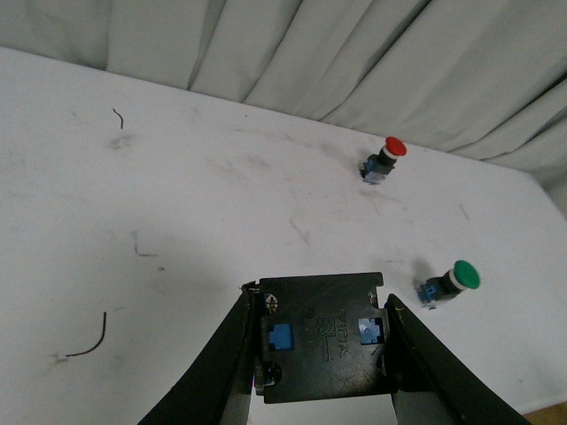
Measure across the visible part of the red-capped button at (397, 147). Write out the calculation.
Actual span ~ 3.6 cm
Edge pixels: (385, 139), (405, 153)
Apparent span = sqrt((405 - 385)**2 + (153 - 139)**2) = 24 px
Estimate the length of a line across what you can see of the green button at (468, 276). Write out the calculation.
Actual span ~ 3.7 cm
Edge pixels: (455, 263), (478, 286)
Apparent span = sqrt((478 - 455)**2 + (286 - 263)**2) = 33 px
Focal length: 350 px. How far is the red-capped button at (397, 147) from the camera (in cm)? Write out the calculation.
Distance from the camera = focal length * actual span / apparent span = 350 * 3.6 / 24 = 52.5 cm
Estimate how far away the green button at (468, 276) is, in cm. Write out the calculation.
Distance from the camera = focal length * actual span / apparent span = 350 * 3.7 / 33 = 39.2 cm
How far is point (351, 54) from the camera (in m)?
0.48
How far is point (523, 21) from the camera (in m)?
0.49
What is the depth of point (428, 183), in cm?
63.9
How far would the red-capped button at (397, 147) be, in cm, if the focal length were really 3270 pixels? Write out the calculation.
Distance from the camera = focal length * actual span / apparent span = 3270 * 3.6 / 24 = 490.5 cm
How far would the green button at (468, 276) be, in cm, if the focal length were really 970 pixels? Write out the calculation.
Distance from the camera = focal length * actual span / apparent span = 970 * 3.7 / 33 = 108.8 cm
